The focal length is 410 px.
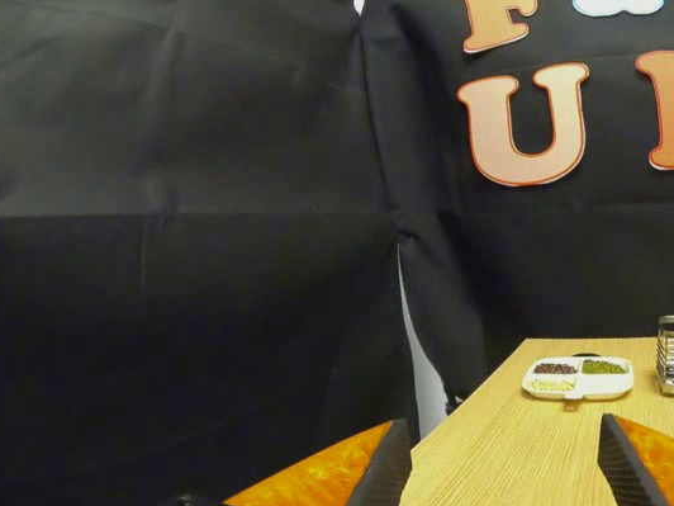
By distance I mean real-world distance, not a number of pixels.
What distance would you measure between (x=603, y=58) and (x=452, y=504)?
972mm

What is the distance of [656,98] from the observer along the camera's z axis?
1.954 feet

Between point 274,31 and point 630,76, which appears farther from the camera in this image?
point 274,31

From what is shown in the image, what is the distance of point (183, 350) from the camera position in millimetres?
584

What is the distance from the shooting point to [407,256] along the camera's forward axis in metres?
1.020

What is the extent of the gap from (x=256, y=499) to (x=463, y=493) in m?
0.276

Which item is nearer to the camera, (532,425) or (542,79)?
(532,425)

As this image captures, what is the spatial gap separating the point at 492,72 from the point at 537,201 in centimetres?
38.3

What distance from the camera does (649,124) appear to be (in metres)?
0.616

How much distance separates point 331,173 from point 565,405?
0.695 meters

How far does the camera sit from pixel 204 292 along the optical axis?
62.5 centimetres

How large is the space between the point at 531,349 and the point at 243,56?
0.887 m

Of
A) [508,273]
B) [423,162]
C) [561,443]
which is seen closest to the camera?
[561,443]

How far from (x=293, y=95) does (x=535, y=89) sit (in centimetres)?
55.0

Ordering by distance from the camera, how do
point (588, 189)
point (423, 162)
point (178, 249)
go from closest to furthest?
point (178, 249), point (588, 189), point (423, 162)

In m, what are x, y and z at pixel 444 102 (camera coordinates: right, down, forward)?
(0.249, -0.439, 0.945)

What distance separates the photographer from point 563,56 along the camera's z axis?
72.6cm

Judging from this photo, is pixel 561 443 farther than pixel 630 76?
No

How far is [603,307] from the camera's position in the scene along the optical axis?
741 millimetres

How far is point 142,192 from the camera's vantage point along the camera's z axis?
1.872 feet

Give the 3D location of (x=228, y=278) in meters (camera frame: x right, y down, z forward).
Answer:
(-0.184, 0.046, 0.660)

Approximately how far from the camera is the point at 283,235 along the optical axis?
2.493ft

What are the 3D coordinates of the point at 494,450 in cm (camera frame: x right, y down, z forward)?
(14.3, 23.4, 34.8)
